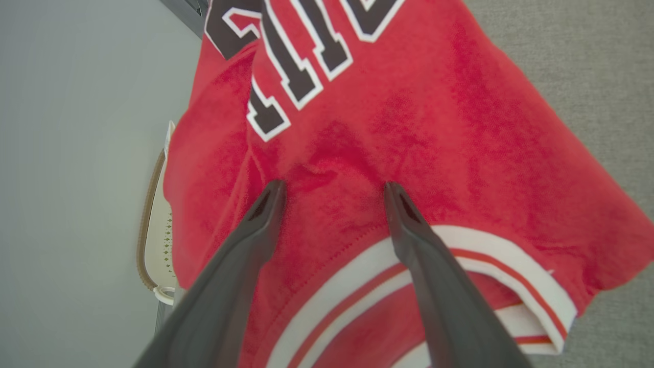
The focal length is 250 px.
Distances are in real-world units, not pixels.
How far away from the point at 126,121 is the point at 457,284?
1.834 feet

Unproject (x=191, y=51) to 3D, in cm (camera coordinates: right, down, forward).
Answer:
(-31.5, -29.3, 57.2)

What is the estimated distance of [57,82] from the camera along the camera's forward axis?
338 millimetres

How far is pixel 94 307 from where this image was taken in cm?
39.3

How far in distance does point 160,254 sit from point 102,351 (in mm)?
179

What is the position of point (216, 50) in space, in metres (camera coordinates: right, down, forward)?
(-0.061, -0.069, 0.135)

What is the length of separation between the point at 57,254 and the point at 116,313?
15.3 centimetres

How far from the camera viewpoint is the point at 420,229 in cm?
8.0

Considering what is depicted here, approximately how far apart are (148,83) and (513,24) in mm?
574

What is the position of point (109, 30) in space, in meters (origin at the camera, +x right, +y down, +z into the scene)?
(-0.367, -0.246, 0.400)

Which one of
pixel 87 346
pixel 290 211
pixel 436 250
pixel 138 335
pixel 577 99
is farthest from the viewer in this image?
pixel 138 335

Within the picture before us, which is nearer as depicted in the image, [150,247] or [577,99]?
[577,99]

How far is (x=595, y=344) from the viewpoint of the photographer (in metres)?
0.108

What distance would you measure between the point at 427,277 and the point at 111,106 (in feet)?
1.791

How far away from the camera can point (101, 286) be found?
405 millimetres

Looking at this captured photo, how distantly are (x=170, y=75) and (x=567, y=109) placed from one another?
0.634m

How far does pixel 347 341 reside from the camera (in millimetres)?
99

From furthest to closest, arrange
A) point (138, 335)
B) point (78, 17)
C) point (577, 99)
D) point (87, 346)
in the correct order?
point (138, 335) → point (87, 346) → point (78, 17) → point (577, 99)

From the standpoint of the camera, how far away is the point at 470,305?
0.058 meters

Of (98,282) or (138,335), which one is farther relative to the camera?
(138,335)

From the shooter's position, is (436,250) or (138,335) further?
(138,335)

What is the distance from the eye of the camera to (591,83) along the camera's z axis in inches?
5.25

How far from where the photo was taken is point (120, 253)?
434 millimetres
